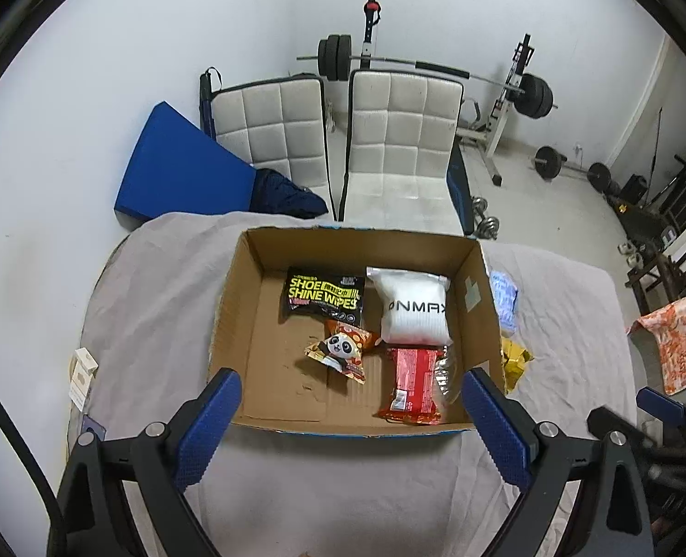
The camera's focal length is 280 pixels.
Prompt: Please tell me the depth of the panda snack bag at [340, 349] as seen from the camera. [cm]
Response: 34.8 centimeters

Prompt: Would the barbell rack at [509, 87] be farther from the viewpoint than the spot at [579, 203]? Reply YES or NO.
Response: NO

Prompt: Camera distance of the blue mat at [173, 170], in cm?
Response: 56.8 centimeters

